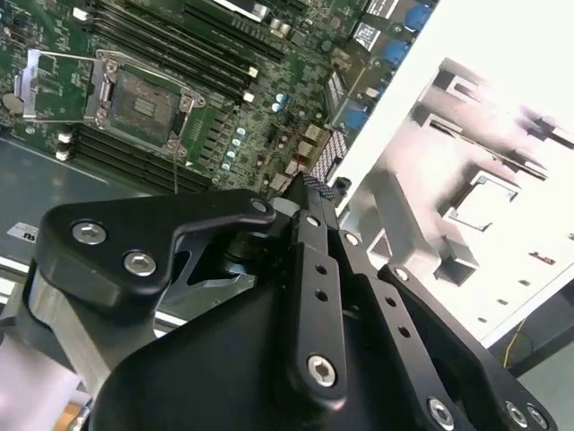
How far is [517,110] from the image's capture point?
0.338 meters

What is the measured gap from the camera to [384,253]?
393mm

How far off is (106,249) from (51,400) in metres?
0.445

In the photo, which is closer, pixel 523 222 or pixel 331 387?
pixel 331 387

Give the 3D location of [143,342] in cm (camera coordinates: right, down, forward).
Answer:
(-2.8, 2.6, 7.0)

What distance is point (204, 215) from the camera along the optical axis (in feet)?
0.320

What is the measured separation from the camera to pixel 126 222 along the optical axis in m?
0.082

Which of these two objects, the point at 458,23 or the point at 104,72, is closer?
the point at 458,23

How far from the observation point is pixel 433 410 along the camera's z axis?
2.61 inches

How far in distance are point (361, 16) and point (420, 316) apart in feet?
0.863

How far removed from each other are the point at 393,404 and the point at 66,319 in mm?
68

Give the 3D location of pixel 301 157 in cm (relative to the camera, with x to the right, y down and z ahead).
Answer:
(1.5, -5.2, 33.8)

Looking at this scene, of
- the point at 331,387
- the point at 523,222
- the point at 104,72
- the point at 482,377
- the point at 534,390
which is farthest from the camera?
the point at 534,390

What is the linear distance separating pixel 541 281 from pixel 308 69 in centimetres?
40.4

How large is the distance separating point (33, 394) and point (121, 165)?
0.271m

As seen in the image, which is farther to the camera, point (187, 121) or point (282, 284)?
point (187, 121)

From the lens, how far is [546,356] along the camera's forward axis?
170.4cm

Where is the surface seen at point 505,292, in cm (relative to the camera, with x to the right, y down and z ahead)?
(29.2, 10.6, 46.8)

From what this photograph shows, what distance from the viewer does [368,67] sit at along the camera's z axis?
0.685 ft

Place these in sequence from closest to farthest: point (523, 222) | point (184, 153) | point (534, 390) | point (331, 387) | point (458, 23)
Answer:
point (331, 387) → point (458, 23) → point (184, 153) → point (523, 222) → point (534, 390)

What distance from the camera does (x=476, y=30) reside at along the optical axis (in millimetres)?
308

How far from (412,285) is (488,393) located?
1.55 inches

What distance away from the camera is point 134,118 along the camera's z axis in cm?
33.9
